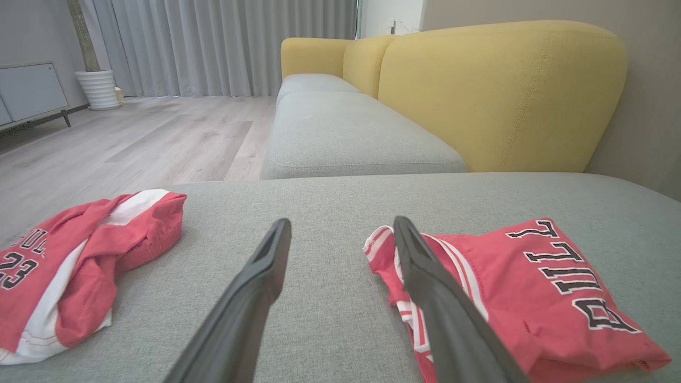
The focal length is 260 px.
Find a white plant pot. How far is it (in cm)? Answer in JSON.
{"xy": [96, 81], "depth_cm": 246.7}
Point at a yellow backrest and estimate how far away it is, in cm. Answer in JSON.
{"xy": [509, 86], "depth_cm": 62.4}
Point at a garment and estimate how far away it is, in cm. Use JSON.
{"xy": [109, 234], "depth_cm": 25.7}
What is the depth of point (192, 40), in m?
3.071
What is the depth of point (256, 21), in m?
3.095
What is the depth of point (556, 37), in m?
0.550
